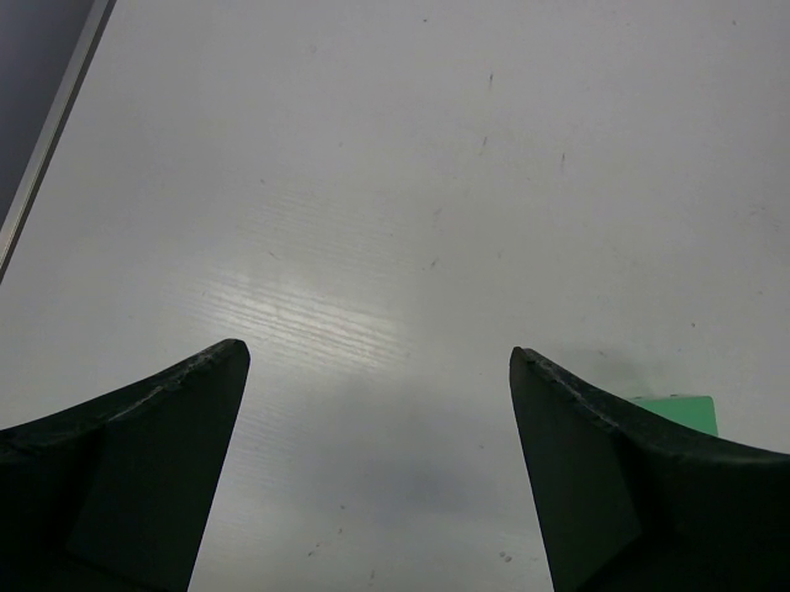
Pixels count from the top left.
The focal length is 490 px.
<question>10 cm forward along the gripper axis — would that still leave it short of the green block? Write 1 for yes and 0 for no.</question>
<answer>0</answer>
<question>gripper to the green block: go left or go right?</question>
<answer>Right for the green block.</answer>
